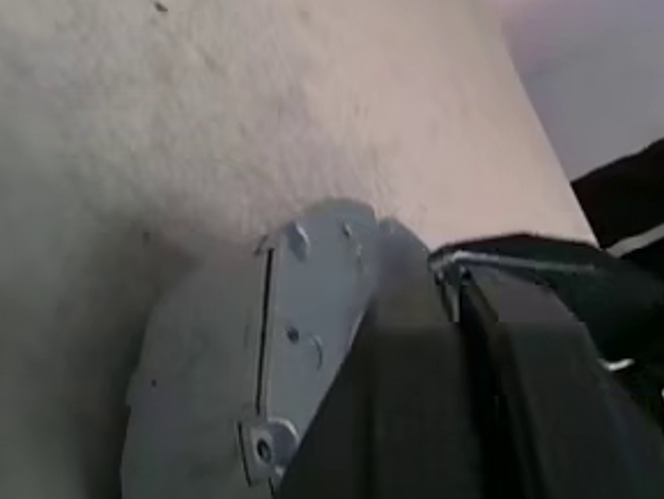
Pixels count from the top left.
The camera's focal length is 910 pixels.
> In the actual world, the spot at (14, 392) is how far from the spot at (561, 196)?
Around 24.7 inches, point to point.
> How far is it from the spot at (35, 201) over to the spot at (313, 86)?
About 5.8 inches, straight-line.
> Under 9 inches from the camera, the spot at (14, 392)? Return a boolean.
True
> What's the depth to the spot at (313, 86)?
The camera is 11.2 inches from the spot at (313, 86).
> Kindly provide the distance between the spot at (19, 226) and the spot at (524, 336).
Roughly 3.8 inches.
> I need to know: is the spot at (524, 336) nearer the camera than the spot at (19, 226) is? Return a boolean.
True
